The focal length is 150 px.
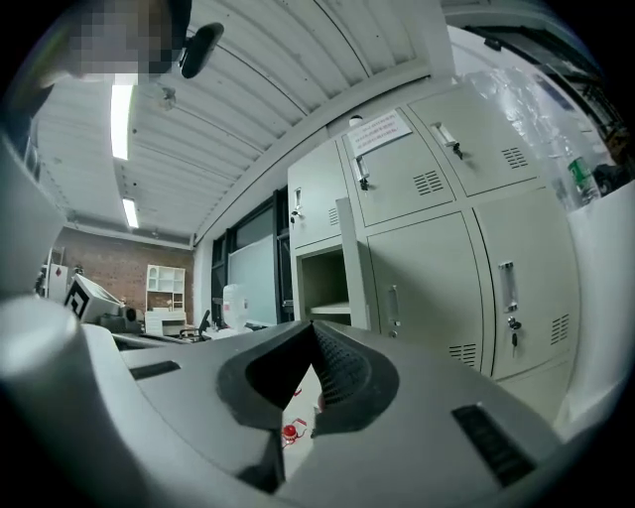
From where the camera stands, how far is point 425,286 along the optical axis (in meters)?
0.314

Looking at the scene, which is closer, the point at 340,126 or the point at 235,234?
the point at 340,126

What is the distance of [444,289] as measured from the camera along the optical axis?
0.283 m

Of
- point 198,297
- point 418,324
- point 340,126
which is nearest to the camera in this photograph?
point 418,324

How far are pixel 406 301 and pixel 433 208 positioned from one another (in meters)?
0.249

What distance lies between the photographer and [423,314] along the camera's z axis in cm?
30.4

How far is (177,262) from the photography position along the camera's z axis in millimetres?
3313

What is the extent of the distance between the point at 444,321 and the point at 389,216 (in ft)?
1.012

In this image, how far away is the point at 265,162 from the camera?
1.730m

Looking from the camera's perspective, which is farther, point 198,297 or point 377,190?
point 198,297

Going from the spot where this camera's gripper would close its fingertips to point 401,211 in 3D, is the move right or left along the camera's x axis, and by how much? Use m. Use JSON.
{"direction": "right", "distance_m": 0.245}

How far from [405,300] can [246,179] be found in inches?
93.29

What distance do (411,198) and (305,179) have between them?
1.475 ft

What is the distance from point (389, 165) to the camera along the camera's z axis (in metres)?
0.410

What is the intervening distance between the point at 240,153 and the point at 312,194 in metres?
1.768

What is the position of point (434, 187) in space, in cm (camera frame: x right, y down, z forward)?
(31.9, -16.6, 32.4)

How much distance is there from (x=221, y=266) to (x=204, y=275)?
26.51 inches

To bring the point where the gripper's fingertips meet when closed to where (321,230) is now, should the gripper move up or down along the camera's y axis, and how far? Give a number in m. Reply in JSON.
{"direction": "up", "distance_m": 0.118}

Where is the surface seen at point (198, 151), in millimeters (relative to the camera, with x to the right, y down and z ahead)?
(-1477, -1236, 1405)

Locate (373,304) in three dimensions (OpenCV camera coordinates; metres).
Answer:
(0.161, 0.154, 0.387)

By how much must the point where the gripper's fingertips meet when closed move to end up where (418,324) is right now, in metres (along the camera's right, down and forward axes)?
(0.262, 0.137, 0.200)

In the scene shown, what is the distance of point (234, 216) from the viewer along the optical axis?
105.75 inches

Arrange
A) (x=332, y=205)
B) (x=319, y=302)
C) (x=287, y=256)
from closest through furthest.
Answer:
(x=332, y=205) < (x=319, y=302) < (x=287, y=256)

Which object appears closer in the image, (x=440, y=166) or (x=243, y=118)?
(x=440, y=166)

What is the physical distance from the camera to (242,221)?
2787mm

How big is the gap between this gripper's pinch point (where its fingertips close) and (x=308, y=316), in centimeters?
50.1

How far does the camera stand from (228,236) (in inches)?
120.05
